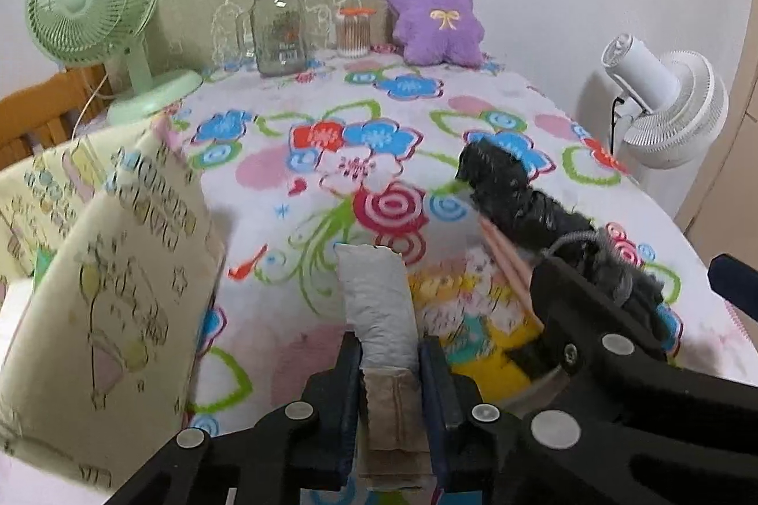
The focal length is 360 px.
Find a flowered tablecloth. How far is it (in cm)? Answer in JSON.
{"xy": [325, 95], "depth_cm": 37.7}
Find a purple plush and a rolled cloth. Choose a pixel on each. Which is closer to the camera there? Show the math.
Purple plush: pixel (435, 15), depth ≈ 42.0 cm
Rolled cloth: pixel (377, 303), depth ≈ 11.2 cm
Comparison: 11.2 < 42.0
Closer: rolled cloth
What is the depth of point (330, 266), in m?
0.198
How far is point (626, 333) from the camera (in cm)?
6.3
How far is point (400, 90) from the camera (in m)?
0.383
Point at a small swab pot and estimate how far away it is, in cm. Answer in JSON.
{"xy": [355, 32], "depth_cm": 46.9}
